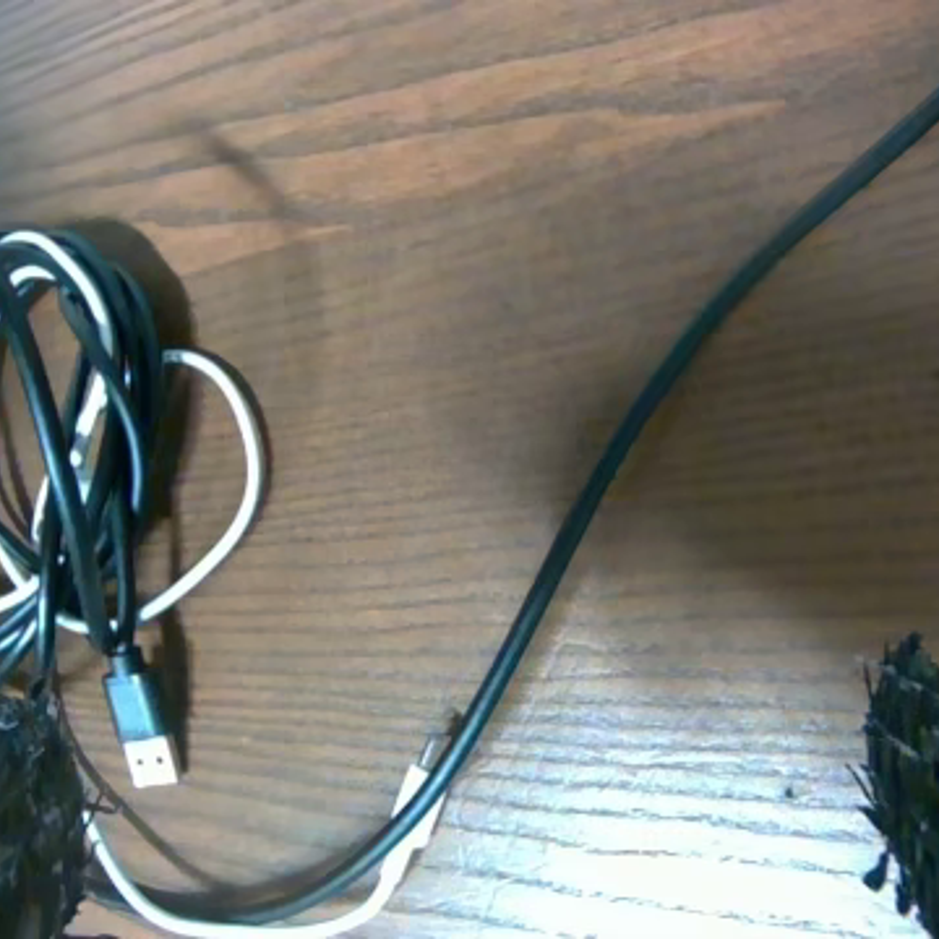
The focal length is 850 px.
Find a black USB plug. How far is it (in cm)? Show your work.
Pixel: (129, 682)
Edges: (122, 657), (158, 784)
Size in the image = sqrt((158 - 122)^2 + (784 - 657)^2) = 132 px
Physical size: about 3.3 cm
Distance = focal length * physical size / size in the image = 850 * 3.3 / 132 = 21.2 cm
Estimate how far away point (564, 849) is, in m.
0.162
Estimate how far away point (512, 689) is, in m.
0.172
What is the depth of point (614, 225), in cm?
17.6
